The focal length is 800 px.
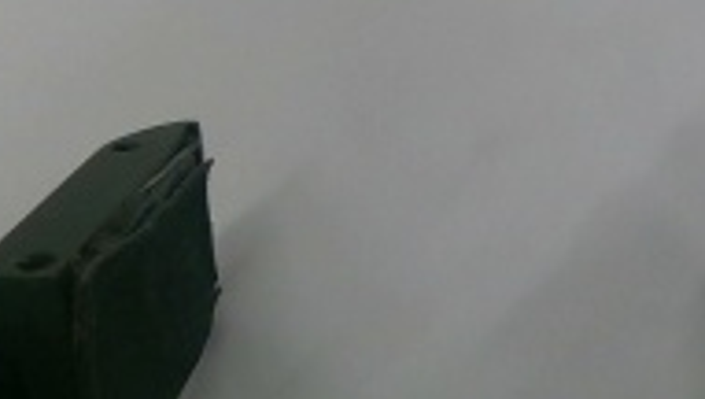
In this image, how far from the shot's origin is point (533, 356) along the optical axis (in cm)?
10.2

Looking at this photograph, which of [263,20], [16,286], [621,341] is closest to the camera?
[16,286]

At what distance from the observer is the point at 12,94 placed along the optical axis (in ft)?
0.411

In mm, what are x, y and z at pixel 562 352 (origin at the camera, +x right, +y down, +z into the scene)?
(27, 20, 101)

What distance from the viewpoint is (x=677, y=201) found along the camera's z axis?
0.357ft

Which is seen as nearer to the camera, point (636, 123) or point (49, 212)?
point (49, 212)

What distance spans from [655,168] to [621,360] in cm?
2.9

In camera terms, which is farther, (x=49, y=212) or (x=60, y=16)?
(x=60, y=16)

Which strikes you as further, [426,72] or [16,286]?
[426,72]

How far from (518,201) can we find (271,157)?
3.6 cm

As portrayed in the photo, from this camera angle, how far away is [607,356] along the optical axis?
0.330 feet

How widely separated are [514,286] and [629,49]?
0.141 ft

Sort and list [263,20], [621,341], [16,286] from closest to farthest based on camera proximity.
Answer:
[16,286]
[621,341]
[263,20]

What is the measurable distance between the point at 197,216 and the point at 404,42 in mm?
49

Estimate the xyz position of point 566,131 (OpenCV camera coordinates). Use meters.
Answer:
(0.032, -0.010, 0.115)

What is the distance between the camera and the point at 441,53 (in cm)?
12.2

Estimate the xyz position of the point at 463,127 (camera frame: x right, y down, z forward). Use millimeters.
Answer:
(16, -11, 117)

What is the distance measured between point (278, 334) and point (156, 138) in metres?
0.031

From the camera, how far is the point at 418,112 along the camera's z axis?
118mm

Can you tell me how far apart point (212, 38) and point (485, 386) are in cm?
6.7

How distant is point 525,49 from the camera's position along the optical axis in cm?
12.1

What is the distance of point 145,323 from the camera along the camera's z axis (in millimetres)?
78

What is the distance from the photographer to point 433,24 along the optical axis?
0.410ft
